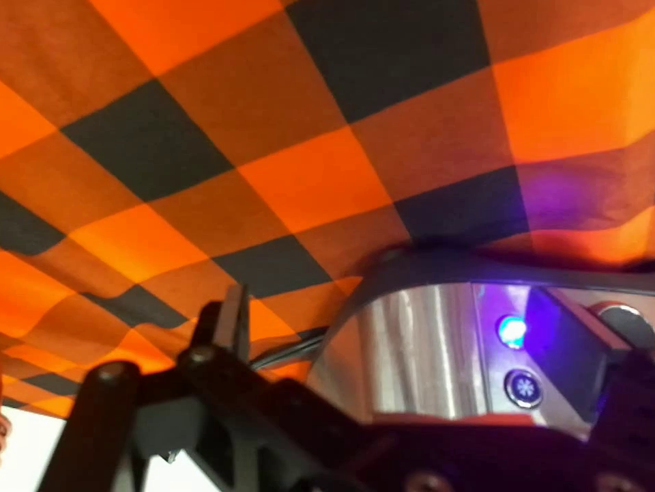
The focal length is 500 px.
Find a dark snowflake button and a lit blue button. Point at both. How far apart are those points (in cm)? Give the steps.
Dark snowflake button: pixel (525, 387), depth: about 15.1 cm
Lit blue button: pixel (512, 331), depth: about 15.8 cm
Difference in the image plane: about 1.6 cm
Depth difference = 15.8 - 15.1 = 0.7 cm
Total distance = sqrt(difference in the image plane^2 + depth difference^2) = sqrt(1.6^2 + 0.7^2) = 1.7 cm
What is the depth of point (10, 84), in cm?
13.4
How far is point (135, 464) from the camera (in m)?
0.095
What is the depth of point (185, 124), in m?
0.143
